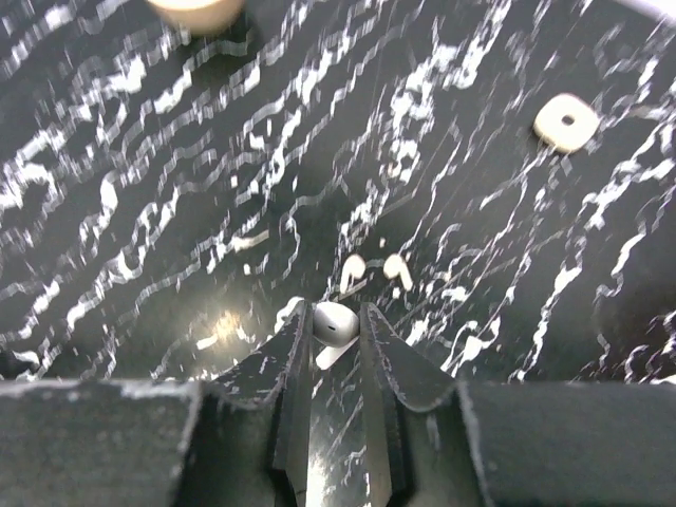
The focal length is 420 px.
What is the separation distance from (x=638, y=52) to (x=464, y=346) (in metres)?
0.386

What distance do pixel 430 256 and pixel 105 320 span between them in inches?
11.66

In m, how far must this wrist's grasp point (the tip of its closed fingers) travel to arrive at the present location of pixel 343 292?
0.221

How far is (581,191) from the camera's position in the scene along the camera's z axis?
1.311ft

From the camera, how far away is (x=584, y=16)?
1.521 feet

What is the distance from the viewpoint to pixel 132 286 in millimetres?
371

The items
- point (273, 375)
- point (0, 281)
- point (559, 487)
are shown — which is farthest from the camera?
point (0, 281)

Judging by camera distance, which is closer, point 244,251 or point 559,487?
point 559,487

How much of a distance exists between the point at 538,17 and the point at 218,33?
1.183 ft

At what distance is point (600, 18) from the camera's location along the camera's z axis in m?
0.463

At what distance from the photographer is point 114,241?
0.384 metres

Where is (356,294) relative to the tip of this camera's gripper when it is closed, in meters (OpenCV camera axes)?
(0.014, 0.013, 0.220)

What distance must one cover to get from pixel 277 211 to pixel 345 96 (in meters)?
0.146

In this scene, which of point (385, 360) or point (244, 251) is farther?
point (244, 251)

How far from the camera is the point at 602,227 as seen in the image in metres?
0.388

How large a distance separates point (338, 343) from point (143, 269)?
286 millimetres

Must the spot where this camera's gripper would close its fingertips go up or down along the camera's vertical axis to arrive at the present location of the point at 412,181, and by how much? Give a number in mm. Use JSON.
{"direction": "up", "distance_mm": 94}

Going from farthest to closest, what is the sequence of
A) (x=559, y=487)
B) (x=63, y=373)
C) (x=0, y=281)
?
(x=0, y=281), (x=63, y=373), (x=559, y=487)

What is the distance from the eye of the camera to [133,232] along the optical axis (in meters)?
0.386

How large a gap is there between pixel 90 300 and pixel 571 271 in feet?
1.432

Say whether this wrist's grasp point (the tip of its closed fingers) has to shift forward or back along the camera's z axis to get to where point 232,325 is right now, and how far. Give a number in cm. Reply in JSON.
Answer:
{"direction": "forward", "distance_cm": 21.2}

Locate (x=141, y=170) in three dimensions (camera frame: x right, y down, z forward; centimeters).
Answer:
(-19.8, -8.6, 40.5)

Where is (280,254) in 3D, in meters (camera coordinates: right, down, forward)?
(-0.057, -0.004, 0.380)

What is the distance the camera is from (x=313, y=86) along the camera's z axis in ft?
1.427

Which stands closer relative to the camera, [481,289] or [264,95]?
[481,289]

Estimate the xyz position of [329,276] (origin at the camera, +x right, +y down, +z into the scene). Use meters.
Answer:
(-0.012, 0.016, 0.374)

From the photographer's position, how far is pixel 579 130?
1.297 feet
